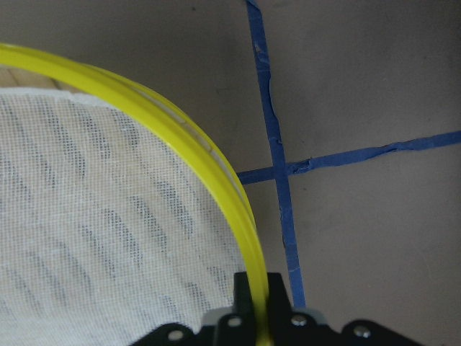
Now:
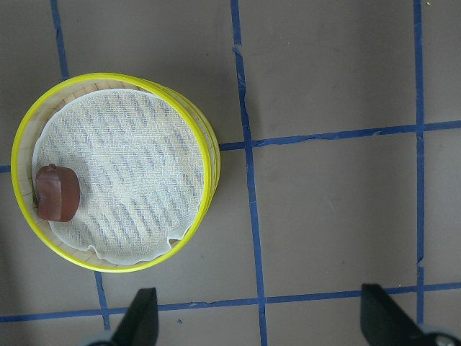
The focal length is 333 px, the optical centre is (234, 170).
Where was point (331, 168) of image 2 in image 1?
[423, 198]
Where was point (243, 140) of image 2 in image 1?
[271, 164]
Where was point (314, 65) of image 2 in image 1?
[390, 20]
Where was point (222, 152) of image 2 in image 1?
hidden
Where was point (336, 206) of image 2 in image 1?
[431, 259]
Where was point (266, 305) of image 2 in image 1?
out of view
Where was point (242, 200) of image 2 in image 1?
[275, 269]
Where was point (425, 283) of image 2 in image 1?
out of view
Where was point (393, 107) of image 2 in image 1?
out of view
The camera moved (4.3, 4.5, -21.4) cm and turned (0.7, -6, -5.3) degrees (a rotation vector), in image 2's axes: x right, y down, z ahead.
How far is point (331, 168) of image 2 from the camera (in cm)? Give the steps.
In image 1: (423, 198)
Lens distortion: small
Corrected for the turn = (423, 198) rotated by (-0.7, 6, 5.3) degrees = (469, 224)
Parallax in x = 469 - 331 = 138 px
Pixels from centre = 469 - 234 = 235 px
Depth = (focal length * move right - pixels from centre * move ahead) / parallax = (333 * 4.3 - 235 * (-21.4)) / 138 = (1431.9 - (-5029)) / 138 = 6460.9 / 138 = 46.8 cm
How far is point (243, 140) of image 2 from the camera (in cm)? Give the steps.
In image 1: (271, 164)
Lens distortion: small
Corrected for the turn = (271, 164) rotated by (-0.7, 6, 5.3) degrees = (307, 173)
Parallax in x = 307 - 243 = 64 px
Pixels from centre = 307 - 234 = 73 px
Depth = (focal length * move right - pixels from centre * move ahead) / parallax = (333 * 4.3 - 73 * (-21.4)) / 64 = (1431.9 - (-1562.2)) / 64 = 2994.1 / 64 = 46.8 cm
